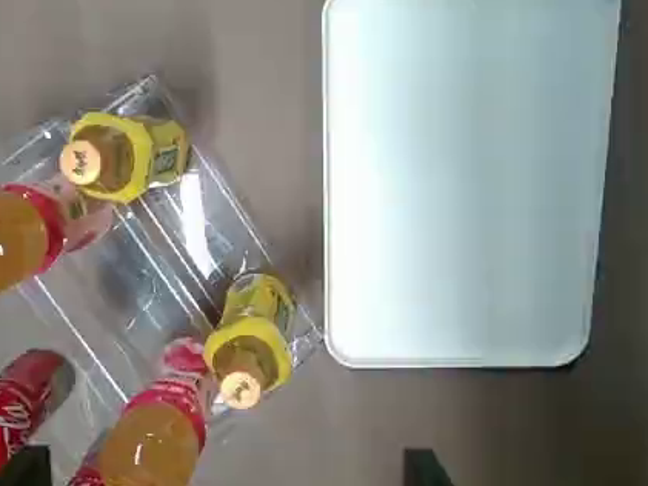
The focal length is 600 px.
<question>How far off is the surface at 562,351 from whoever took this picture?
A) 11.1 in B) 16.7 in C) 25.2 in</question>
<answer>C) 25.2 in</answer>
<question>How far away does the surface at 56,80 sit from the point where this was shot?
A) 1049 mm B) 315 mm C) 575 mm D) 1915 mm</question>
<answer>C) 575 mm</answer>
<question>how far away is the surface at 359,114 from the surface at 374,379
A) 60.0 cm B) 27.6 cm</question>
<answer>B) 27.6 cm</answer>
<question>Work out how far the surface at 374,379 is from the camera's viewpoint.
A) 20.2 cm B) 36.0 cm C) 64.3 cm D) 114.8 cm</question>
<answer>C) 64.3 cm</answer>
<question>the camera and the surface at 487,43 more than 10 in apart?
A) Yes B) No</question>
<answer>A) Yes</answer>
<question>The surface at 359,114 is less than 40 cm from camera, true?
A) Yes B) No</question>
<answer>B) No</answer>
